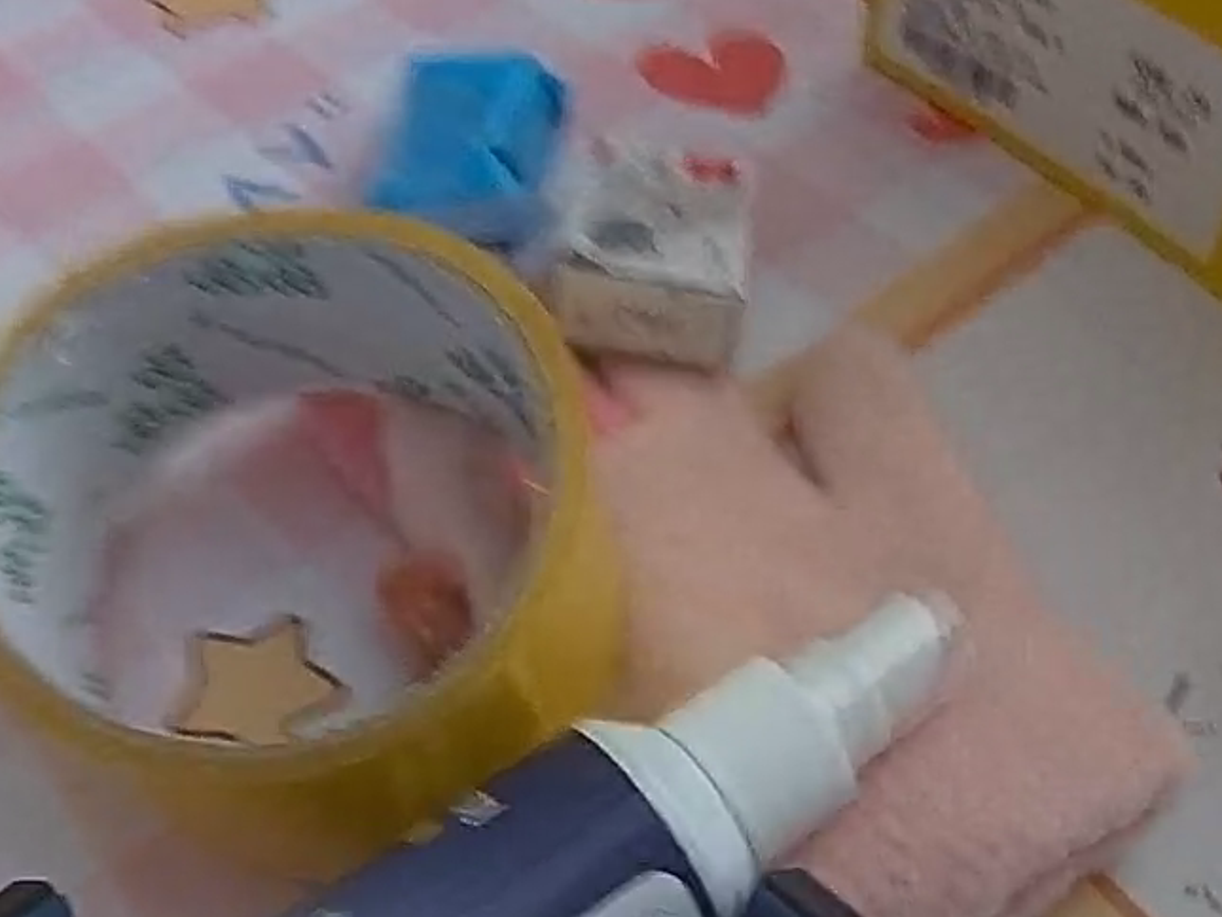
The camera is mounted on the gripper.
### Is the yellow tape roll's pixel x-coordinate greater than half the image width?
no

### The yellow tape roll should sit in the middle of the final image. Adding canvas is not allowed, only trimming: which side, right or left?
right

